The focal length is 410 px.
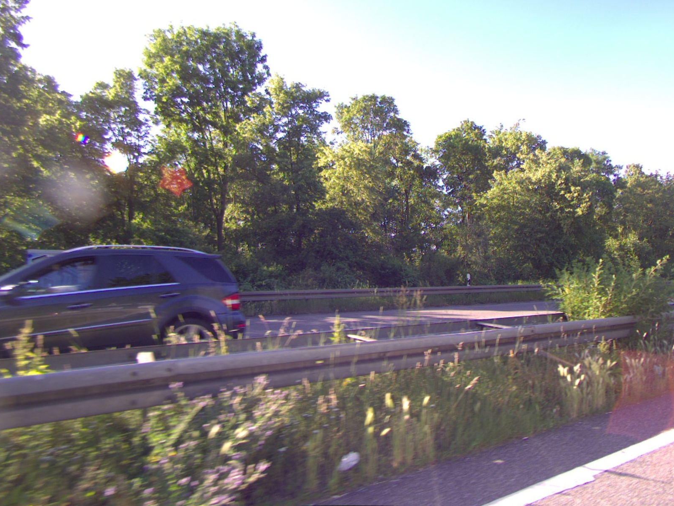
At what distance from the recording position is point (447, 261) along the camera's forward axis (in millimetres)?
24700

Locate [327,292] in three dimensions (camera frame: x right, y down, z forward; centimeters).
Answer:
(-34, 138, 1524)

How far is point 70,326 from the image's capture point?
5421 millimetres

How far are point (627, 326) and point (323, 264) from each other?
43.2 ft

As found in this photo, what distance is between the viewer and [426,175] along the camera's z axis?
164 ft

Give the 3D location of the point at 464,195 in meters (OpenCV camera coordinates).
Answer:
(14.04, -6.06, 45.35)

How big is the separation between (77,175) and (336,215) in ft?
49.8

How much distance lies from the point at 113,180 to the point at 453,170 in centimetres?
3247

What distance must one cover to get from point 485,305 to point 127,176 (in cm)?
2163

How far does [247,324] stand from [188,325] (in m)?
0.91

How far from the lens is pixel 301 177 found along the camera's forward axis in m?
21.3

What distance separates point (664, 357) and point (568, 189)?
25.1 metres

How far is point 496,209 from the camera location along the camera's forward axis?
107 feet

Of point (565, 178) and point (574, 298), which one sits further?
point (565, 178)

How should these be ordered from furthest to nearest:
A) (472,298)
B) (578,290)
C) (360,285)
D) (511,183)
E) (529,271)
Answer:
(511,183)
(529,271)
(472,298)
(360,285)
(578,290)

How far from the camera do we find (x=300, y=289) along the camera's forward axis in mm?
7196

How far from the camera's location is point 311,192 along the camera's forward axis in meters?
21.9

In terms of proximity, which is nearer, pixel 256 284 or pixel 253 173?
pixel 256 284

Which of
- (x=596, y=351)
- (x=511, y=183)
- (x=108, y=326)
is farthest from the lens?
(x=511, y=183)

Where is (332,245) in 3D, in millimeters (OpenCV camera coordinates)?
(-187, -373, 20235)

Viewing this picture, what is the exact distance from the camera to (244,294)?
21.4ft

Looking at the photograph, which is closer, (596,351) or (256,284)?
(596,351)

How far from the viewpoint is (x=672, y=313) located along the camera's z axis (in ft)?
22.4
